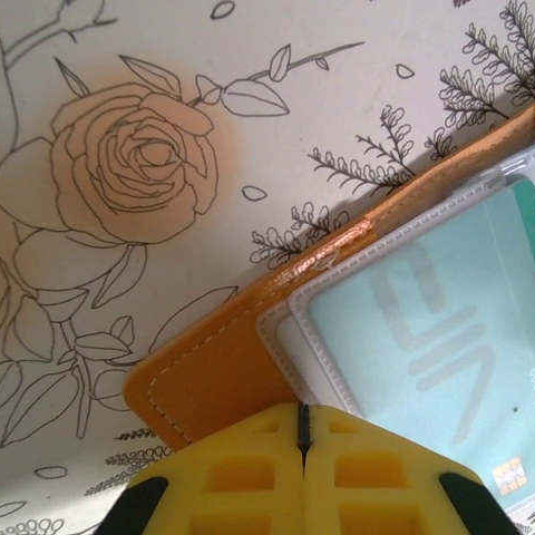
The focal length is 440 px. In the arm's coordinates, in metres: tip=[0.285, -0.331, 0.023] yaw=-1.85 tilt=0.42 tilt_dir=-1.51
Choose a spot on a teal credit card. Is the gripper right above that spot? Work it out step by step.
Teal credit card: pixel (438, 334)
Going straight down, the gripper lands at: (291, 410)
Gap right in the picture ≈ 0.031 m
Gap up in the picture ≈ 0.017 m
Picture right, in the arm's axes = (cos(yaw), sin(yaw)) = (cos(-1.85), sin(-1.85)) = (-0.276, -0.961)
Picture up, in the arm's axes = (-sin(yaw), cos(yaw)) = (0.961, -0.276)
Move = gap right × picture right + gap up × picture up = 0.031 × (-0.276, -0.961) + 0.017 × (0.961, -0.276) = (0.008, -0.034) m
Goal = tip + move = (0.285, -0.331) + (0.008, -0.034) = (0.293, -0.365) m
Distance to move = √(0.008² + (-0.034)²) = 0.035 m
Lined up (within 0.02 m)? 0.035 ≥ 0.02, so no
